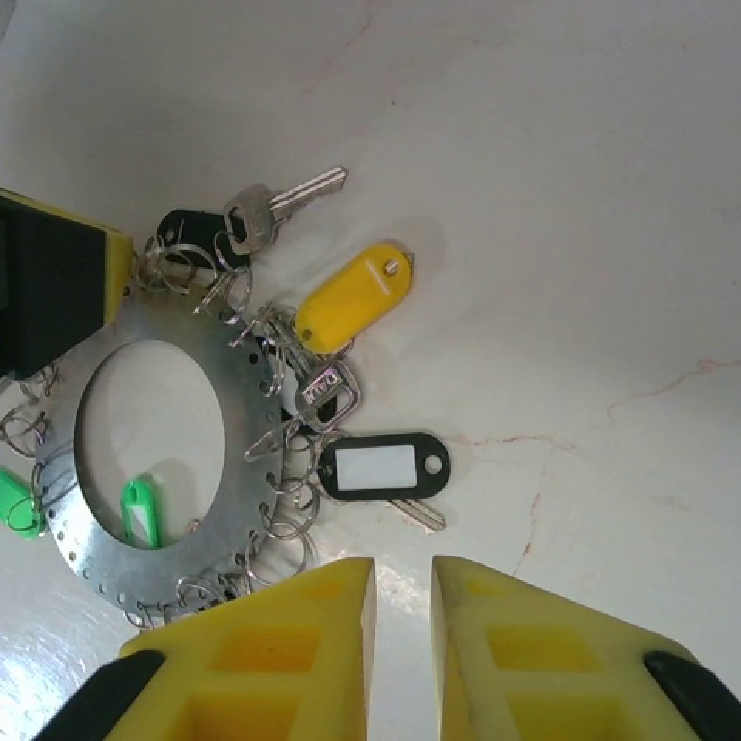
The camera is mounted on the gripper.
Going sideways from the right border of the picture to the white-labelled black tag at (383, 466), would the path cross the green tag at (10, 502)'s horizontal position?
No.
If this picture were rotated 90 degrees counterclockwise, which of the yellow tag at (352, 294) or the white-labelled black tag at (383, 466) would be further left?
The yellow tag.
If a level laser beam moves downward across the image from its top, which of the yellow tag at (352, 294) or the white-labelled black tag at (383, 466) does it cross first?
The yellow tag.
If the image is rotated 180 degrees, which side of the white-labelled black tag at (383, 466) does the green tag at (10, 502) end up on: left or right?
Right.
